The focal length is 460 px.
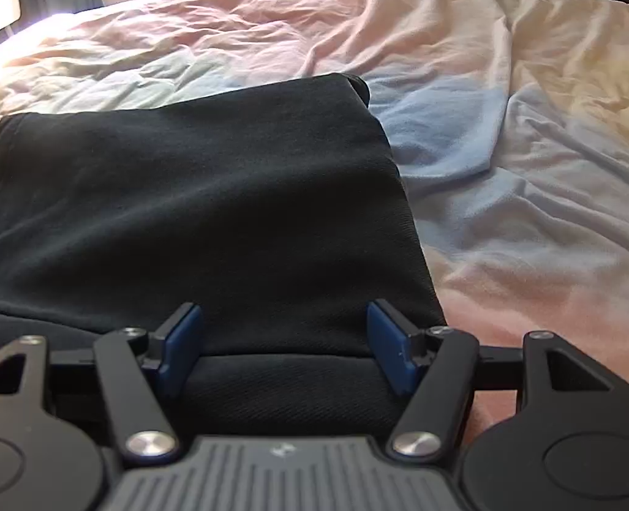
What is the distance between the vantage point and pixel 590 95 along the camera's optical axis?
1.324ft

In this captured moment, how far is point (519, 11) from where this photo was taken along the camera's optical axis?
0.543 meters

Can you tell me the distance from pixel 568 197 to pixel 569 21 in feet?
1.522

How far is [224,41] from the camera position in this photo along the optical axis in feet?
1.705

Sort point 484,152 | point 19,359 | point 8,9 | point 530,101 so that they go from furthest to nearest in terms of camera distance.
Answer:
point 8,9 → point 530,101 → point 484,152 → point 19,359

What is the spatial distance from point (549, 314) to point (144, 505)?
20.9 centimetres

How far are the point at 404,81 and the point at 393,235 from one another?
27.7 centimetres

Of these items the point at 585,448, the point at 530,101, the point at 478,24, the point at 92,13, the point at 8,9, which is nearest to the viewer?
the point at 585,448

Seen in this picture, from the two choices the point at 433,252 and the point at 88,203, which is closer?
the point at 88,203

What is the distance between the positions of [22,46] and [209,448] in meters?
0.769

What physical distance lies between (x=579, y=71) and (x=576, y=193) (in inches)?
11.12

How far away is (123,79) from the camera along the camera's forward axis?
463 mm

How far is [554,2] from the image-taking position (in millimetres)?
589

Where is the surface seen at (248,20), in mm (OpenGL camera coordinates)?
(-90, 326, -572)

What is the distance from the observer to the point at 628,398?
63mm

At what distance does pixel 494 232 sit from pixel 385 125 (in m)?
0.142

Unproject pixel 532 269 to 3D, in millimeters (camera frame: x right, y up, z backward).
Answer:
(116, -10, -225)

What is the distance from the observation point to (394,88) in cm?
39.9

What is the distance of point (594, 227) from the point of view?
0.794 feet

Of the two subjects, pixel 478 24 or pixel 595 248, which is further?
pixel 478 24

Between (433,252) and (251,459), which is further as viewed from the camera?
(433,252)

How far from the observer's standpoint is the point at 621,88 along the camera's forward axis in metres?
0.421

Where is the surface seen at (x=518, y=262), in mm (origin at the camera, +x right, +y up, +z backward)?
(110, -6, -229)
